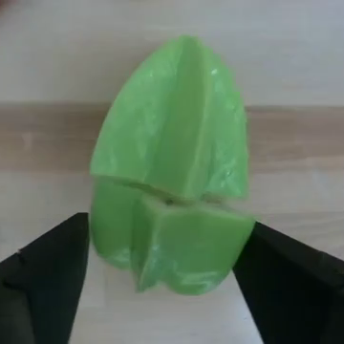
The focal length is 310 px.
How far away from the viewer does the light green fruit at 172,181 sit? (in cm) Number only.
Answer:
8.3
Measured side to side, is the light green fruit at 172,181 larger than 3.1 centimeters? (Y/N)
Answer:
Y
